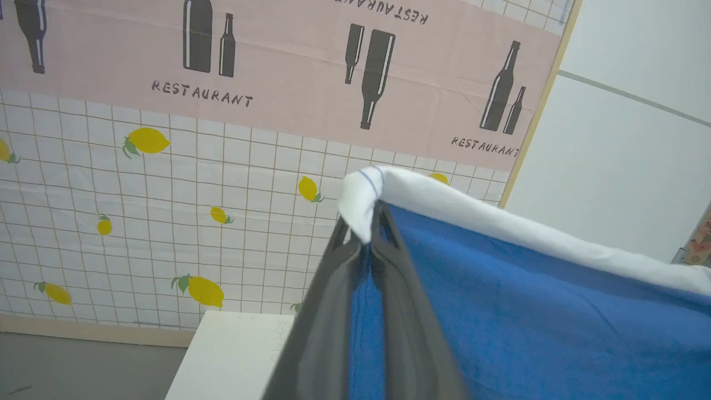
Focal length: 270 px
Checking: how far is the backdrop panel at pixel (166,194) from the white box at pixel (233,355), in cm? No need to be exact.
about 37 cm

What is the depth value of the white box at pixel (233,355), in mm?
about 584 mm

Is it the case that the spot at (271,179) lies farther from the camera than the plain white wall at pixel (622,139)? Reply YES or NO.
NO

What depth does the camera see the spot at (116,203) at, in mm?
about 548 mm

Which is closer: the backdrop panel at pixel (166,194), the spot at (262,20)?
the spot at (262,20)

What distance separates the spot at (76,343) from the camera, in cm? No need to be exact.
about 66 cm

